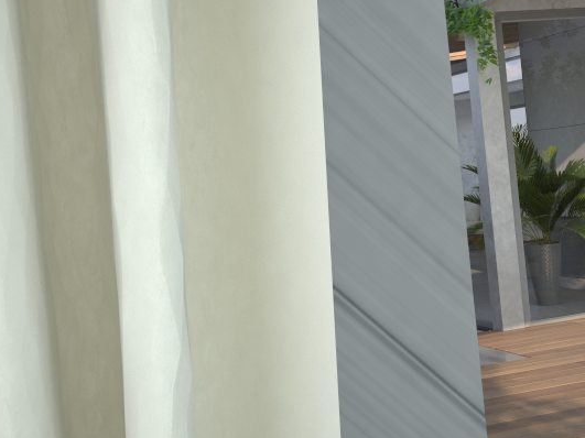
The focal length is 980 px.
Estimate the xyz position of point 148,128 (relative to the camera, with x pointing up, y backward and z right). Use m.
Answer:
(0.05, -0.54, -0.08)

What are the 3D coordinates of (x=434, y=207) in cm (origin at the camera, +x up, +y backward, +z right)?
(1, -80, 11)

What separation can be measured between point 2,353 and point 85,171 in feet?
0.51

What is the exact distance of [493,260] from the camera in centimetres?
832

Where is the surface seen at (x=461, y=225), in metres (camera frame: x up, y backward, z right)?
(0.00, -0.81, 0.14)

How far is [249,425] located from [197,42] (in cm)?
26

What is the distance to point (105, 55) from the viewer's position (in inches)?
21.9

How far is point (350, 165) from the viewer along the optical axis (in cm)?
77

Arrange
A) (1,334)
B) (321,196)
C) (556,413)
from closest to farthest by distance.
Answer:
(1,334), (321,196), (556,413)

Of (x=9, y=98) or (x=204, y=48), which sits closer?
(x=9, y=98)

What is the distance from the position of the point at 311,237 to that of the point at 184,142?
0.37 ft

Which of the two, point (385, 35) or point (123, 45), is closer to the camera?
point (123, 45)

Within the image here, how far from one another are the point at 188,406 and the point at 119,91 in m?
0.18

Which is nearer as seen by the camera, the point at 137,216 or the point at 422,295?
the point at 137,216

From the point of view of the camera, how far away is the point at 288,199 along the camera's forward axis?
0.62 meters

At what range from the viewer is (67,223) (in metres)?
0.64

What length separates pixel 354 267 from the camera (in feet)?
2.53

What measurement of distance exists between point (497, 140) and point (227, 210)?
784 centimetres

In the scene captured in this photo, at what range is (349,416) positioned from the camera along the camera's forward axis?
2.53ft

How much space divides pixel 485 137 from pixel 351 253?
25.1 feet

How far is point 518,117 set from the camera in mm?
8409

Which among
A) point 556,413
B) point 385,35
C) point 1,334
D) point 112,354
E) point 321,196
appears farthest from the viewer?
point 556,413

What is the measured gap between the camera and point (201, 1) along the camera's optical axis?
0.65 metres
